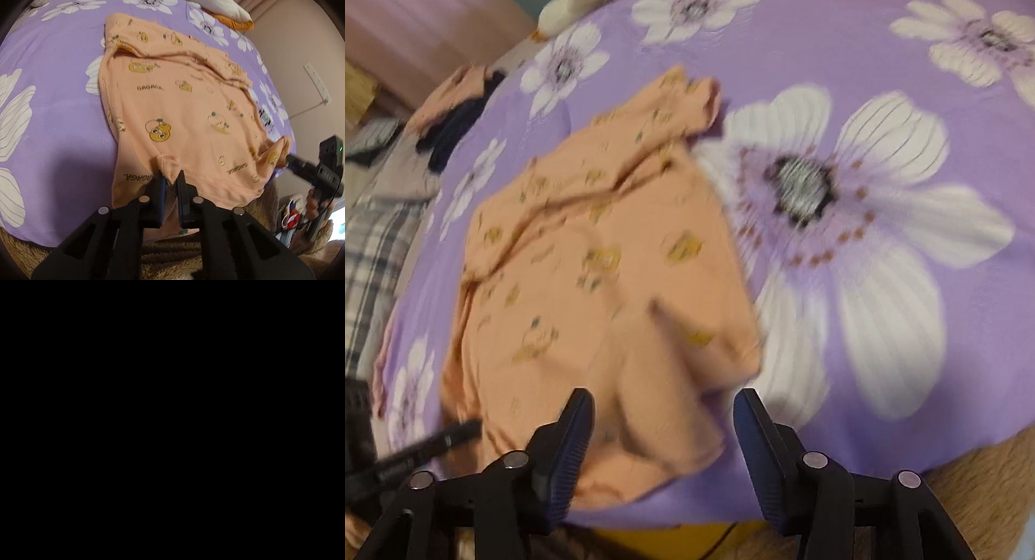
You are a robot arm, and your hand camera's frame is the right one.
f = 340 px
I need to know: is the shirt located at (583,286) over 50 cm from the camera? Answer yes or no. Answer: No
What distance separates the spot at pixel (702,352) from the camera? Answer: About 16.3 cm from the camera.
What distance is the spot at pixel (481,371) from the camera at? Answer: 25.9 cm, roughly.
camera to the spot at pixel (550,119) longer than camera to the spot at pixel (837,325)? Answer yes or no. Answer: Yes
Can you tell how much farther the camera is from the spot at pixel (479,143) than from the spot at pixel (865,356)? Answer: About 56.0 cm further away.
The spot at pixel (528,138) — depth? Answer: Depth: 53.0 cm.
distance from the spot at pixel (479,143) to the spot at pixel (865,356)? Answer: The distance is about 92.3 cm.
